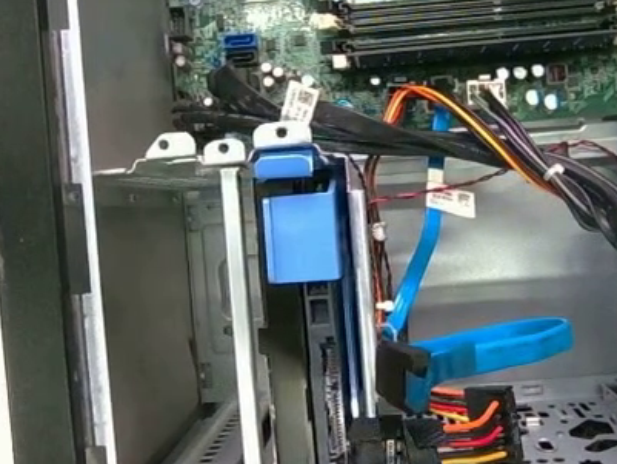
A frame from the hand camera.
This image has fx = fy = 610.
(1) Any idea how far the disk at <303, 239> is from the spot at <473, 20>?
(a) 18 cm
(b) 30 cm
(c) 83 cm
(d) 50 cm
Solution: a
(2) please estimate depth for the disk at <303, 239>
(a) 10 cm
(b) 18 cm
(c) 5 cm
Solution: b
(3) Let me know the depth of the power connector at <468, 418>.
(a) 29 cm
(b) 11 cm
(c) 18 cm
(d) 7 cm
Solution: c
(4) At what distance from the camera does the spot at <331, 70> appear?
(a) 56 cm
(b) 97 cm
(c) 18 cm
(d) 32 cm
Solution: d
